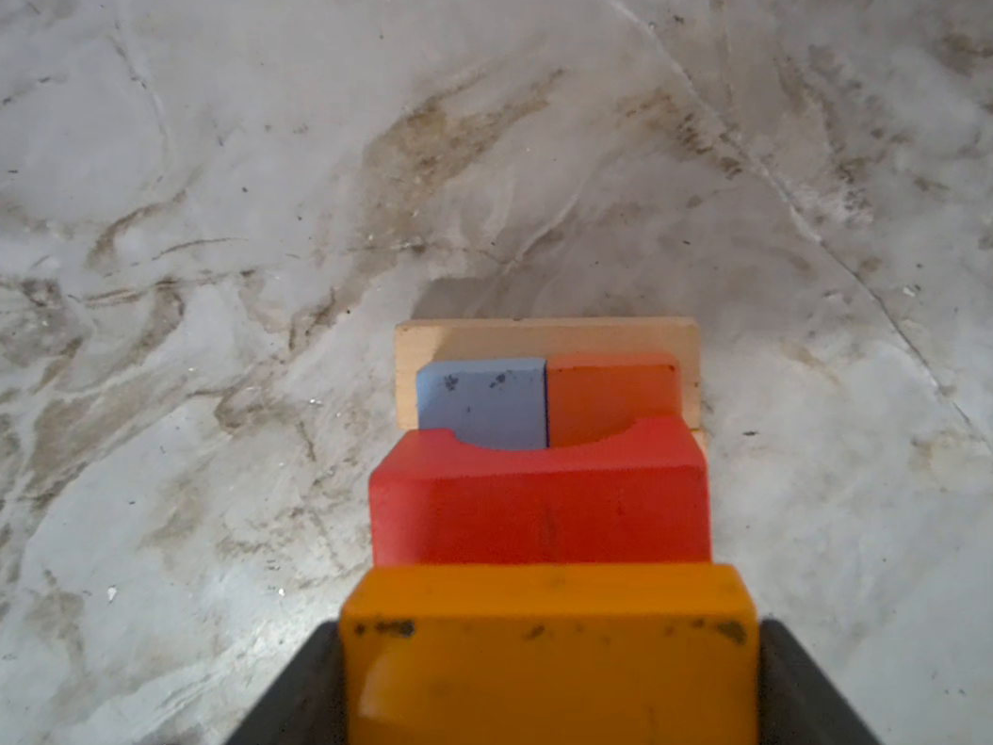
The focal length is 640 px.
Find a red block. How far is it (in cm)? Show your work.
Location: (611, 500)
Edges: (369, 493), (707, 488)
Size in pixels = √((707 − 369)² + (493 − 488)²) = 338 px
Physical size ≈ 5.9 cm
Distance = focal length × physical size / size in pixels = 640 × 5.9 / 338 = 11.2 cm
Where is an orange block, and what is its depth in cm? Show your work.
Location: (606, 390)
Edges: (546, 401), (679, 395)
Size in pixels = √((679 − 546)² + (401 − 395)²) = 133 px
Physical size ≈ 2.9 cm
Distance = focal length × physical size / size in pixels = 640 × 2.9 / 133 = 14.0 cm
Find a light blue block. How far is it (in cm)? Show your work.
Location: (480, 398)
Edges: (417, 404), (545, 404)
Size in pixels = 545 − 417 = 128 px
Physical size ≈ 2.8 cm
Distance = focal length × physical size / size in pixels = 640 × 2.8 / 128 = 14.0 cm
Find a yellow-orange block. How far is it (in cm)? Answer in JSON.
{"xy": [543, 688], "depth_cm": 8.5}
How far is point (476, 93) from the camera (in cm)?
16.5
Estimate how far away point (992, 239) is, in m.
0.162
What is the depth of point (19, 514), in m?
0.179
